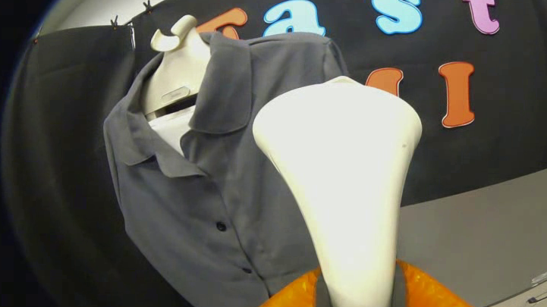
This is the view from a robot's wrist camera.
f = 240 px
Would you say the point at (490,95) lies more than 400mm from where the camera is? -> yes
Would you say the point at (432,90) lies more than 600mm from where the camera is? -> yes
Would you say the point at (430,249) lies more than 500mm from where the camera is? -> no
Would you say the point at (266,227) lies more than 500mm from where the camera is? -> no
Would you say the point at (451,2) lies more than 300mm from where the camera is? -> yes
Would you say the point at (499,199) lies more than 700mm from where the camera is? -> no
